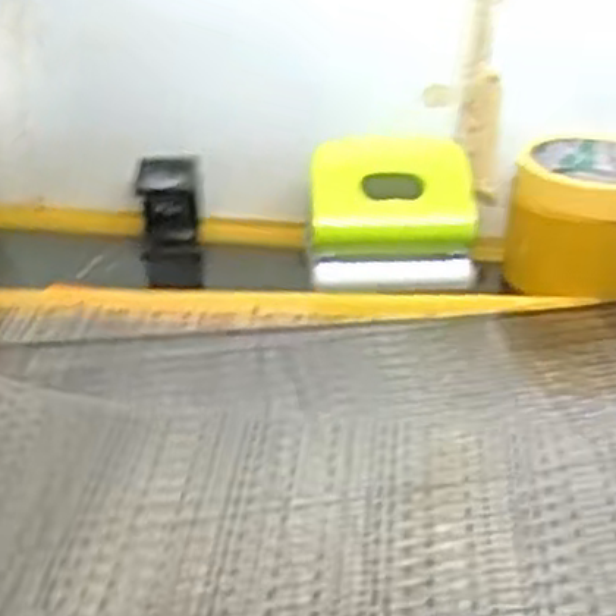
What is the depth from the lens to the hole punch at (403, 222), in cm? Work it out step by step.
Opposite edges: (308, 212), (479, 212)
Actual span across the line of sight ≈ 10.4 cm
Span in pixels = 479 − 308 = 171 px
Focal length ≈ 1040 px
Distance from the camera = focal length × actual span / span in pixels = 1040 × 10.4 / 171 = 63.3 cm
